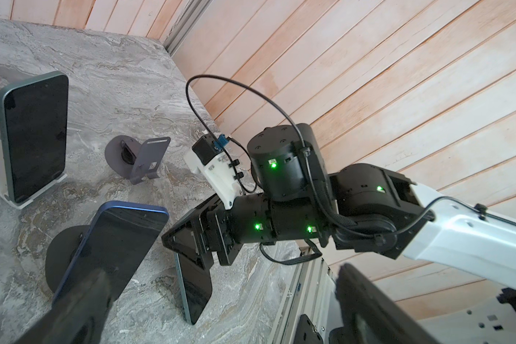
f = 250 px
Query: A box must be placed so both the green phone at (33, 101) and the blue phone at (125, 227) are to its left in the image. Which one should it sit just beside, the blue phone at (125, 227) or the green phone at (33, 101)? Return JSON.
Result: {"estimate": "the blue phone"}
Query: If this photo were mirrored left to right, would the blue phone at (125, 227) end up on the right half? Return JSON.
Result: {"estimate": "yes"}
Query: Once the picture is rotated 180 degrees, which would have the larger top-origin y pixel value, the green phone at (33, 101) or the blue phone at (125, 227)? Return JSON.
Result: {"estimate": "the green phone"}
